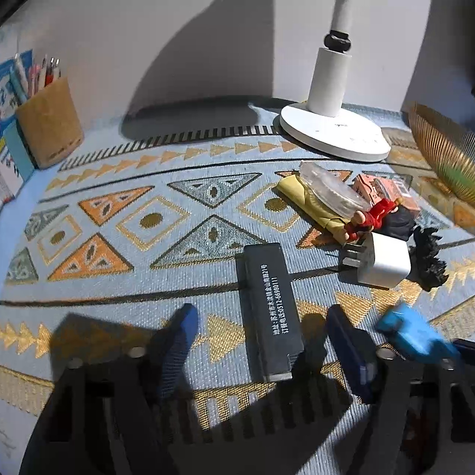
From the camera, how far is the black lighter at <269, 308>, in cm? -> 11.9 centimeters.
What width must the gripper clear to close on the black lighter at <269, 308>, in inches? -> 1.0 inches.
